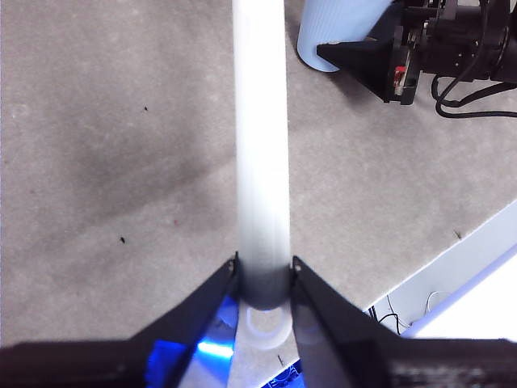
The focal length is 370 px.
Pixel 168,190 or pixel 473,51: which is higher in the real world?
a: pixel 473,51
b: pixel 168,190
a

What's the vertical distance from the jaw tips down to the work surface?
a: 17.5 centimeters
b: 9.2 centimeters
a

